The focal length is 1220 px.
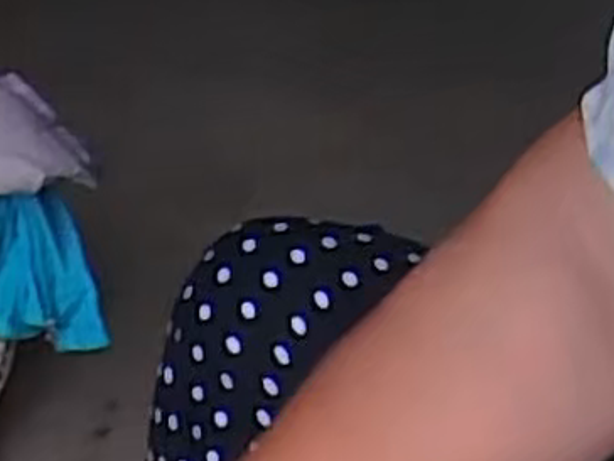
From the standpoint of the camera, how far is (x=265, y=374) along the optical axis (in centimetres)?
53.7

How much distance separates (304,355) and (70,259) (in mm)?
382

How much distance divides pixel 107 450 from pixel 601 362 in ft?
2.690

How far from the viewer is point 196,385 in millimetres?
568

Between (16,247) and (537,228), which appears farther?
(16,247)

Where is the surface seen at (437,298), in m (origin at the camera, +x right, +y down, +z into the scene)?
(0.040, 0.021, 0.377)

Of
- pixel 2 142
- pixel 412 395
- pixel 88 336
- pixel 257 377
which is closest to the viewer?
pixel 412 395

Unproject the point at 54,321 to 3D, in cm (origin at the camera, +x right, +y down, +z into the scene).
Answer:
(-18.0, 6.5, 86.7)

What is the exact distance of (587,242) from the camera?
1.220 ft

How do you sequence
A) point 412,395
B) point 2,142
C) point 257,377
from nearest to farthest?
point 412,395
point 257,377
point 2,142

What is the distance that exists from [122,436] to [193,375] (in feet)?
1.991

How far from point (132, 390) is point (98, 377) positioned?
3.5 centimetres

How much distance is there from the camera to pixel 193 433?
0.579m

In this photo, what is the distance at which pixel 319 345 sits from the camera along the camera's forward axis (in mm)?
536

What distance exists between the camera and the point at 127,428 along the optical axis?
3.794ft

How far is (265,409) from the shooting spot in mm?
542

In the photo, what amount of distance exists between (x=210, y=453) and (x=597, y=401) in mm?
223

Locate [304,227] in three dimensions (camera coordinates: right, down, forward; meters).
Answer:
(-0.001, -0.002, 0.576)

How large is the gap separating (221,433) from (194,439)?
0.027 metres

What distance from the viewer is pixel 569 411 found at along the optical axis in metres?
0.385

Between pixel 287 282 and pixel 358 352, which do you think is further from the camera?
pixel 287 282

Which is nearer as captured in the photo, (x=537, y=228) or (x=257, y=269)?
(x=537, y=228)

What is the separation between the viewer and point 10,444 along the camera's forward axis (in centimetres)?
111.7
